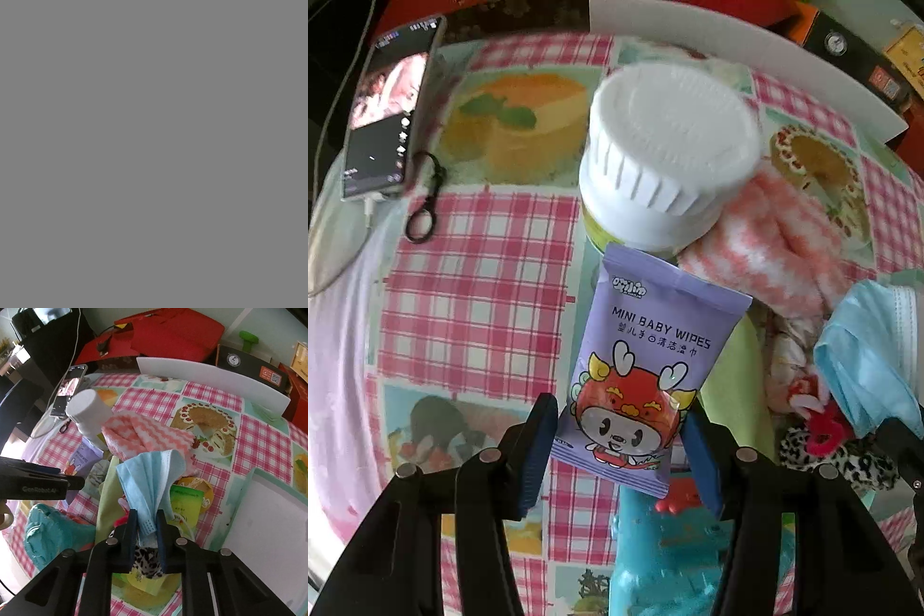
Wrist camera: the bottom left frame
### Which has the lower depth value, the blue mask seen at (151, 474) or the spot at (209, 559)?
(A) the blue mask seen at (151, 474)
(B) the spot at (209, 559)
(B) the spot at (209, 559)

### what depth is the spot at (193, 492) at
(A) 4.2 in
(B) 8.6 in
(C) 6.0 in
(C) 6.0 in

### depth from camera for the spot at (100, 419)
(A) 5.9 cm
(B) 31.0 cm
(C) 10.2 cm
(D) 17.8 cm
(D) 17.8 cm

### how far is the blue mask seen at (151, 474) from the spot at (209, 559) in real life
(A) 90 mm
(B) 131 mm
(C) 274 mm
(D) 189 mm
(A) 90 mm

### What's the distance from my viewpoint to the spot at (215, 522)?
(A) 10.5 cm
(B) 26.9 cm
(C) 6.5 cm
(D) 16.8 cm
(D) 16.8 cm

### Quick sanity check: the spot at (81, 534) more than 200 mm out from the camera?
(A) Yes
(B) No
(B) No

